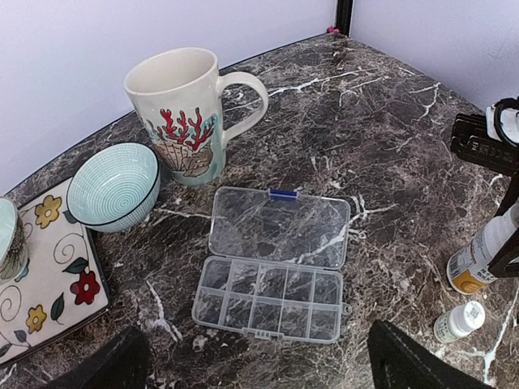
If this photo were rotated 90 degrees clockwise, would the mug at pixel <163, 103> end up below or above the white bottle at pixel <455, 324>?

Above.

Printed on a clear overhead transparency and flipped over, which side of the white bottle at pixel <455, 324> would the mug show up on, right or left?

Right.

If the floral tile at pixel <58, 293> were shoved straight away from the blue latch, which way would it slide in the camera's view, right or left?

Left.

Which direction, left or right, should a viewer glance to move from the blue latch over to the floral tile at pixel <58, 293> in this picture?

Left.

